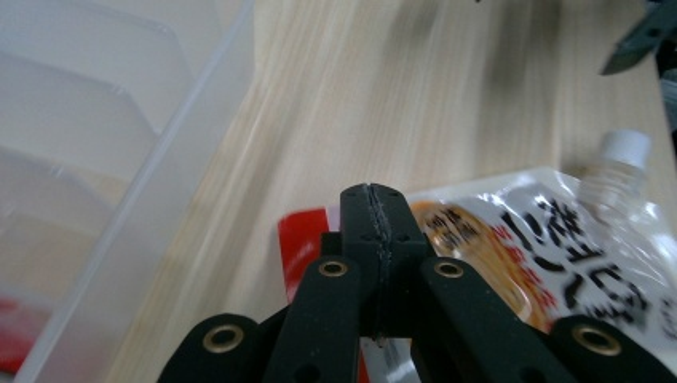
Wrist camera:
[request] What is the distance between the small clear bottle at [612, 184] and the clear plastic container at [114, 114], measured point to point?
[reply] approximately 9.3 in
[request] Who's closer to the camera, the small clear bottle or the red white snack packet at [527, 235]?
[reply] the red white snack packet
